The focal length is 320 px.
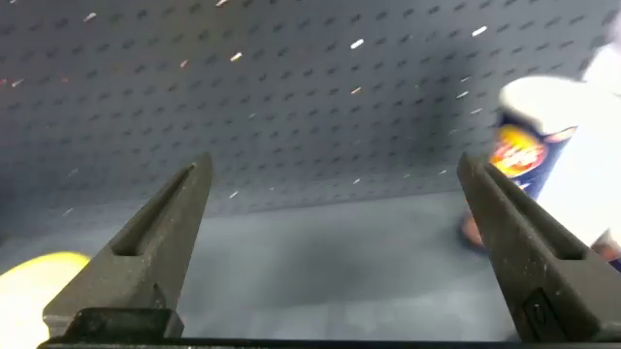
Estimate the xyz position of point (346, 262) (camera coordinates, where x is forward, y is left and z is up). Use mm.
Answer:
(414, -49, -113)

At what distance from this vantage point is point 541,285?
8.2 centimetres

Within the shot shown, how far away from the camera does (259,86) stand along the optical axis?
0.385 m

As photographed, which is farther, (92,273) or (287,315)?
(287,315)

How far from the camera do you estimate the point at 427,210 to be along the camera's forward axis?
1.544ft

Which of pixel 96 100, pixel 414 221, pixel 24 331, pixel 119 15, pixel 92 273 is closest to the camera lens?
pixel 92 273

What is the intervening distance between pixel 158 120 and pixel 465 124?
15.69 inches

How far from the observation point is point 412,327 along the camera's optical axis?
0.345 meters

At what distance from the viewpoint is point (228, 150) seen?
44.0cm

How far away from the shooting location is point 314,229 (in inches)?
18.09

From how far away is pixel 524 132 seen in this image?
0.933ft

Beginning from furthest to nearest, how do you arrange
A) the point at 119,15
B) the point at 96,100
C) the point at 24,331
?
the point at 96,100
the point at 119,15
the point at 24,331

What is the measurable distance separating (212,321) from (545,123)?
386mm

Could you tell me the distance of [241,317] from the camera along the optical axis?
366 mm

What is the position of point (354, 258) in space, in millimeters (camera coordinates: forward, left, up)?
(418, -59, -109)

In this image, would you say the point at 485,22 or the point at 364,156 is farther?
the point at 364,156

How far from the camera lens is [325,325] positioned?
13.87 inches

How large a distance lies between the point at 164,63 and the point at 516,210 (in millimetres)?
380

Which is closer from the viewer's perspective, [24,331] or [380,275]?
[24,331]

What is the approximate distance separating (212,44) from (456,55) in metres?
0.276

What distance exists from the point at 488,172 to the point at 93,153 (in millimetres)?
487

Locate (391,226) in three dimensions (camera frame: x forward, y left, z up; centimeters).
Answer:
(45.4, -11.7, -7.3)

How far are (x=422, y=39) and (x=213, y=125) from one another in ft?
0.889
